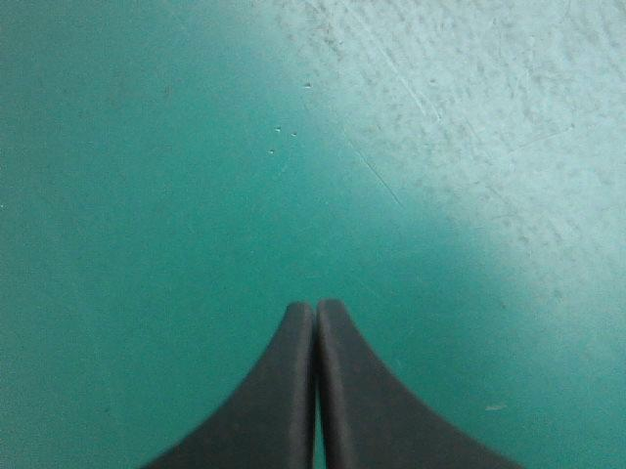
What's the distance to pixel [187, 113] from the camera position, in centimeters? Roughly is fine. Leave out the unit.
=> 29
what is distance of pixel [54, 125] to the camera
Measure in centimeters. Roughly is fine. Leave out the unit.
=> 32
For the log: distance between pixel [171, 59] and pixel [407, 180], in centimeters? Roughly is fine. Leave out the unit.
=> 16
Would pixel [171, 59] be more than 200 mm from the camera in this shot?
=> Yep
